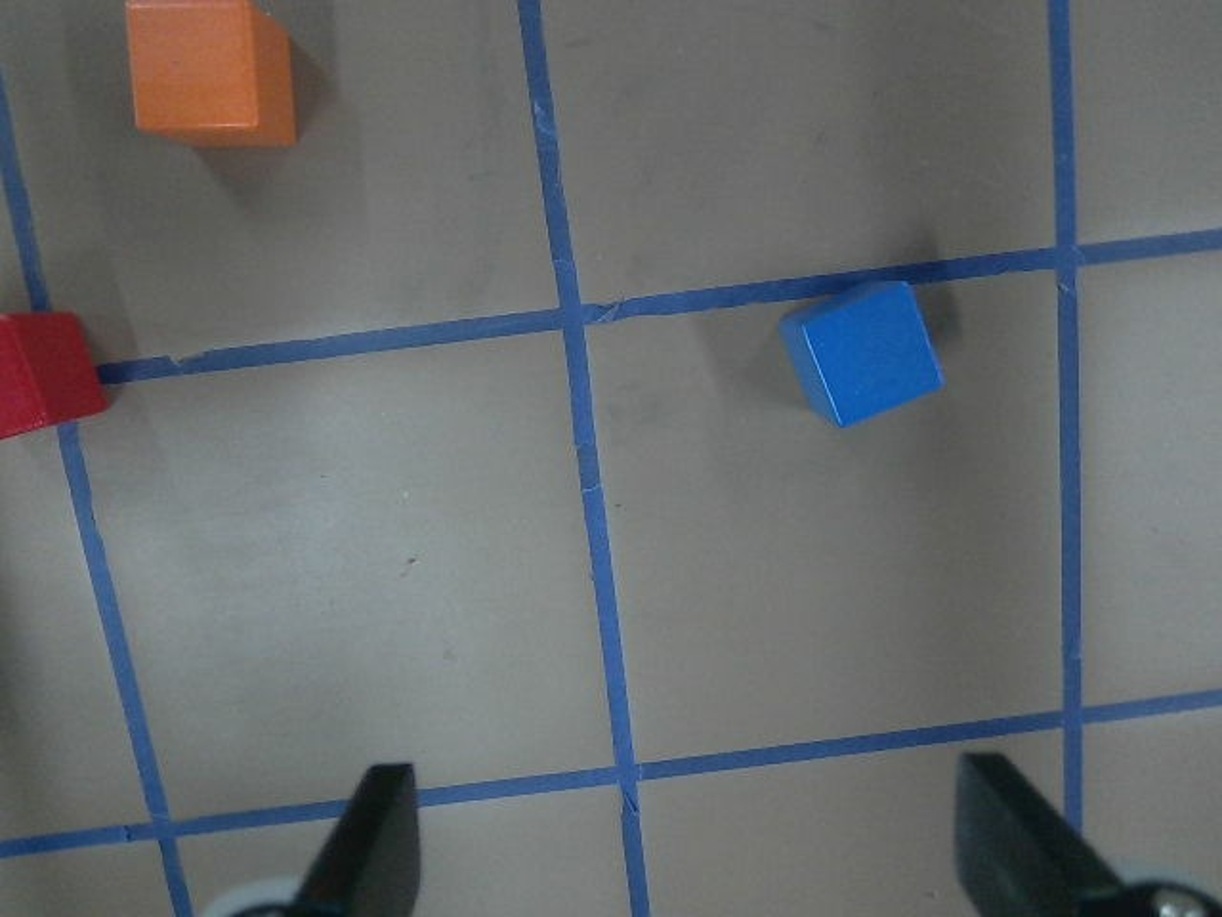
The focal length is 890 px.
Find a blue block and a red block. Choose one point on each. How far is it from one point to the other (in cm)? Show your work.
Blue block: pixel (863, 354), depth ≈ 37.8 cm
Red block: pixel (48, 377), depth ≈ 38.3 cm
Offset across the image ≈ 35.1 cm
Depth offset = 38.3 - 37.8 = 0.5 cm
Total distance = √(offset across the image² + depth offset²) = √(35.1² + 0.5²) = 35.1 cm
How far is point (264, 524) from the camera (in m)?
0.437
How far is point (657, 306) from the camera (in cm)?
42.2
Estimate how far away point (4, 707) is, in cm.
45.2
